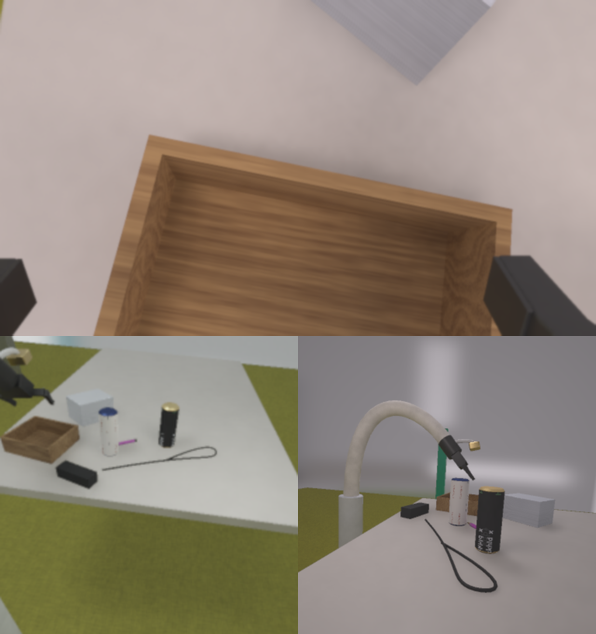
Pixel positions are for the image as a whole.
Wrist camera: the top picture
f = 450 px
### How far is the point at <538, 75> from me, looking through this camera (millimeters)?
274 mm

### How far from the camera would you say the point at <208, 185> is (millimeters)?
224 mm

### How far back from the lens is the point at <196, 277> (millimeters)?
214 mm

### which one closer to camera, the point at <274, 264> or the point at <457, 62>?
the point at <274, 264>

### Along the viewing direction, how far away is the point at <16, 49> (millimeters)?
231 mm

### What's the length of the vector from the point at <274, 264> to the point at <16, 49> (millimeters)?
174 mm

